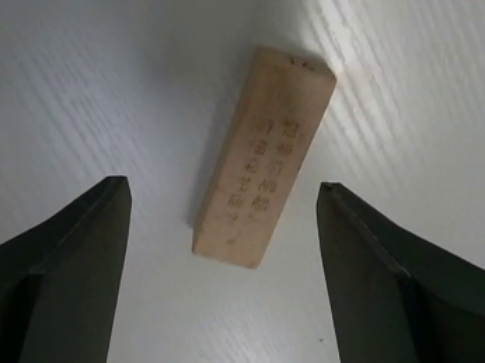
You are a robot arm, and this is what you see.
the wood block at column 289, row 88 lateral side relative to the gripper:
right
the wood block at column 289, row 88 forward offset from the jaw tips along the approach axis:
3.4 centimeters
